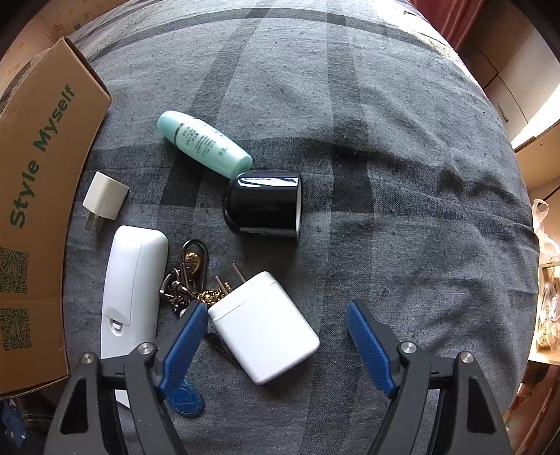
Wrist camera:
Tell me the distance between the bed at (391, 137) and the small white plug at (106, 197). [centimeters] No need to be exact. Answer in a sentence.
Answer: The segment joining the bed at (391, 137) and the small white plug at (106, 197) has a length of 22 centimetres.
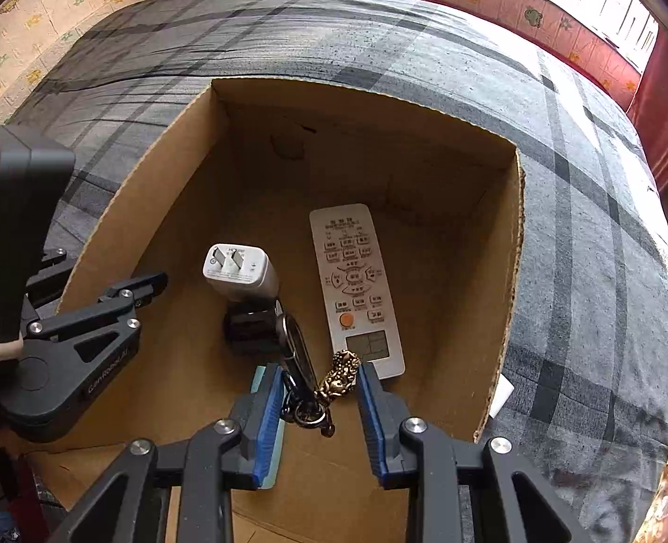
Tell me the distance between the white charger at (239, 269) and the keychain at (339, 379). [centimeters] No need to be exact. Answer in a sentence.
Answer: The segment joining the white charger at (239, 269) and the keychain at (339, 379) has a length of 9 centimetres.
